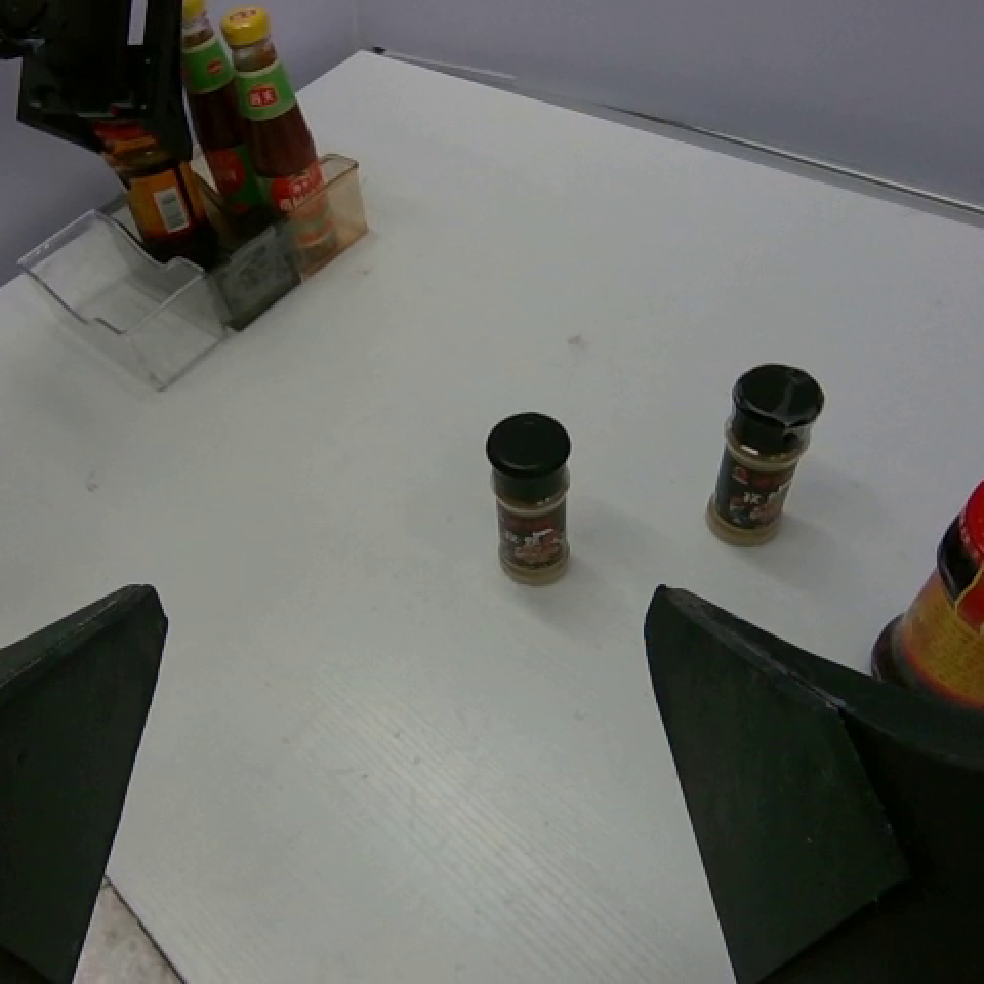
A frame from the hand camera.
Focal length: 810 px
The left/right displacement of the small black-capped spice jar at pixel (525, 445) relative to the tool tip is 5.9 cm to the right.
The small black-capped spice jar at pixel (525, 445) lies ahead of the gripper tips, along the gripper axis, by 18.9 cm.
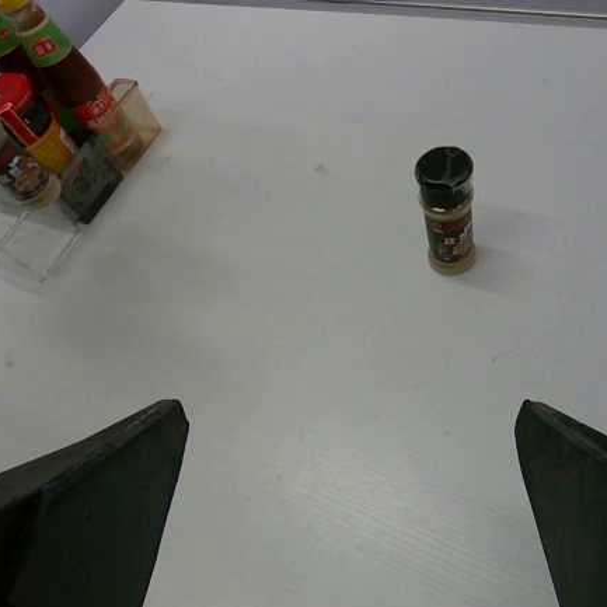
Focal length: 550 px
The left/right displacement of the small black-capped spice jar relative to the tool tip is 6.4 cm to the right.
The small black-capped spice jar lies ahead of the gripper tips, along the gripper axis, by 25.1 cm.
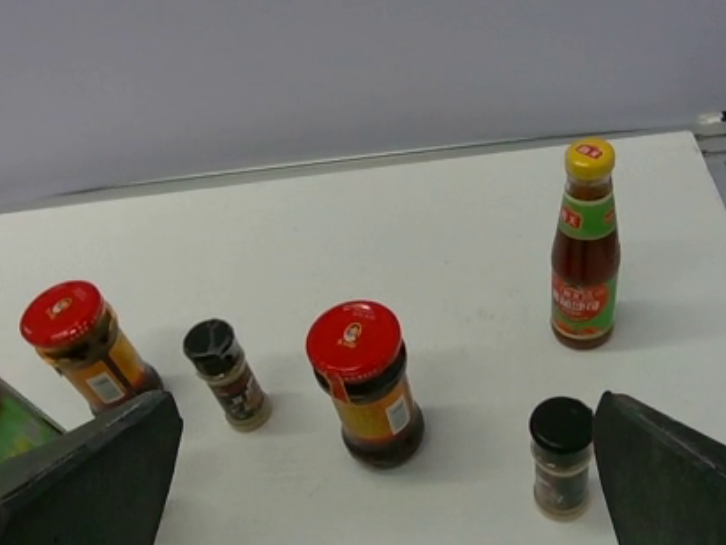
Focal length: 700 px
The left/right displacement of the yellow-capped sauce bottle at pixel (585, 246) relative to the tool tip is 14.6 cm to the right.
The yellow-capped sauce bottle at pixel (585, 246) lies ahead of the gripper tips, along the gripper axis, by 28.2 cm.
